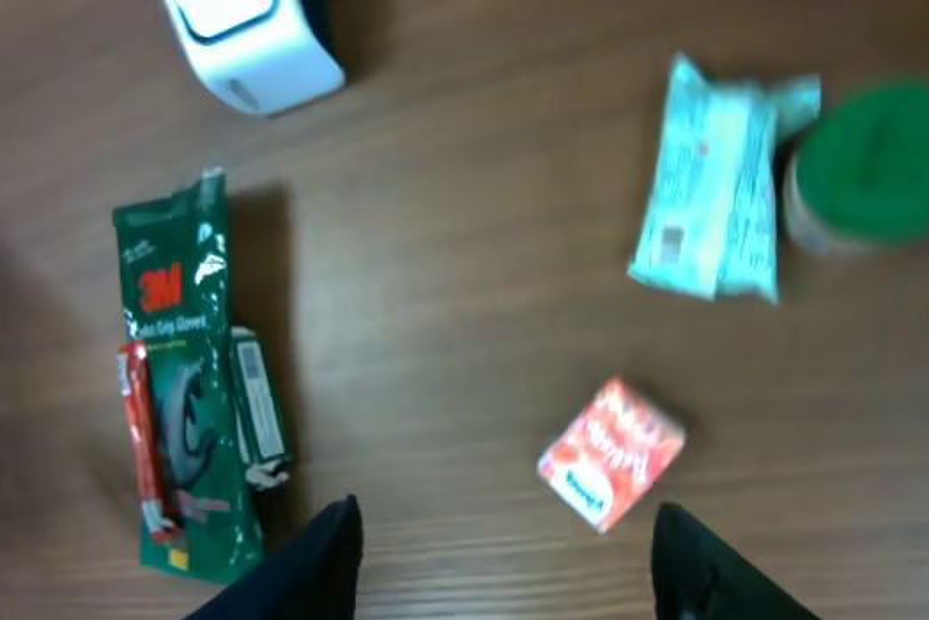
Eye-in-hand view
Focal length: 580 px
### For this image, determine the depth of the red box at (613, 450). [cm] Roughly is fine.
Approximately 33 cm

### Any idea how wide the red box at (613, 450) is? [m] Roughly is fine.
Approximately 0.08 m

